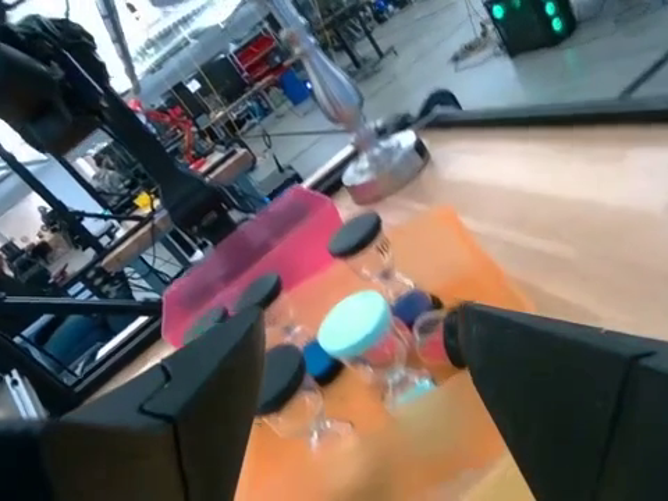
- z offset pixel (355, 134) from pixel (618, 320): 36.4 centimetres
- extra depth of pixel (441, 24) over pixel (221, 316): 442.1 centimetres
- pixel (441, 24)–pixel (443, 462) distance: 530.2 centimetres
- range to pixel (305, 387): 24.6 centimetres
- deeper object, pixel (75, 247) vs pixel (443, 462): pixel (75, 247)
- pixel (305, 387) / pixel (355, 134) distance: 45.8 centimetres
